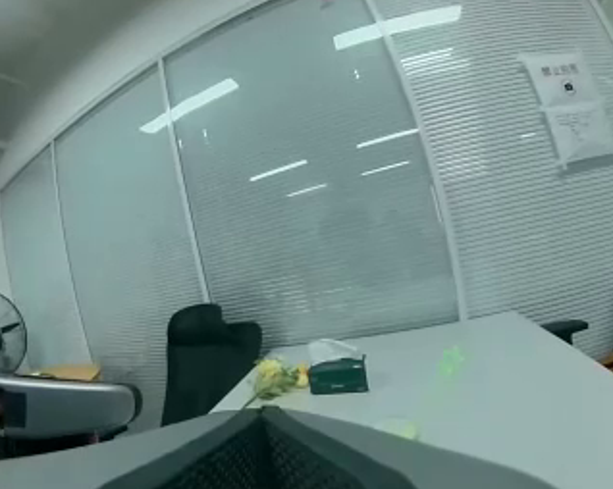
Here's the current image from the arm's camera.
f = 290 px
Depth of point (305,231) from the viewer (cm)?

Estimated at 123.2 cm.

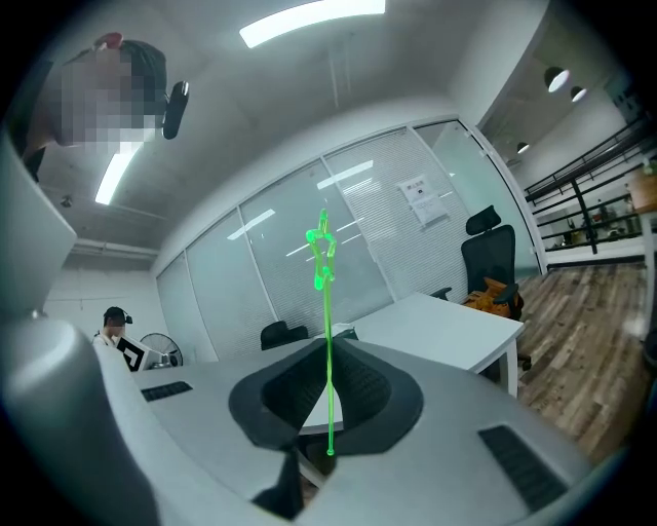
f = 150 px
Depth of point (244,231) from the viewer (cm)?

Estimated at 158.8 cm.

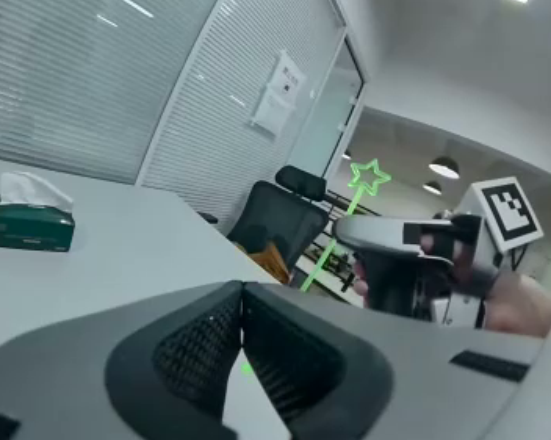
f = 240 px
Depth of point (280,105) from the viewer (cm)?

Estimated at 139.8 cm.

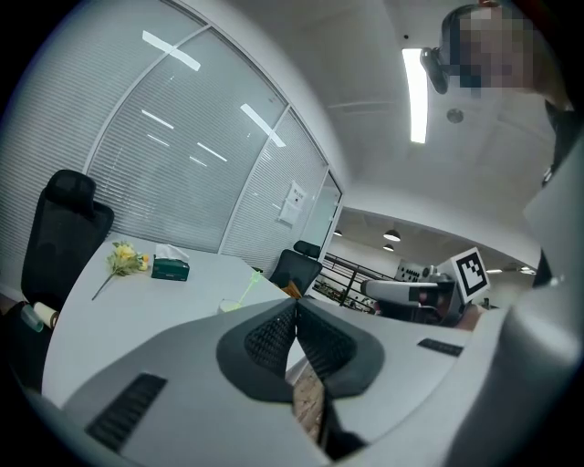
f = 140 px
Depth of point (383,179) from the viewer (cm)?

Estimated at 253.8 cm.

